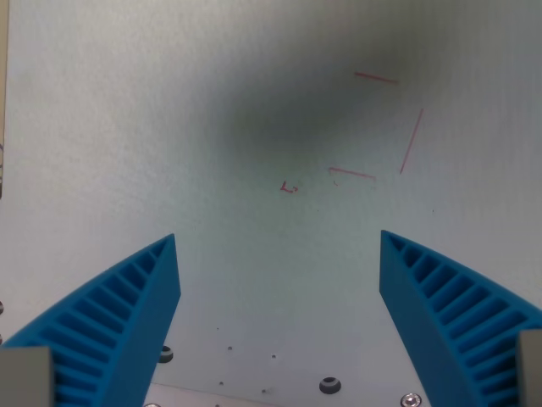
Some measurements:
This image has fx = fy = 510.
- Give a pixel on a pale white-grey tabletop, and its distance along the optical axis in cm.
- (170, 109), 33.5 cm
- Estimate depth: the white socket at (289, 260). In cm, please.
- I can't tell, because I don't see any white socket.
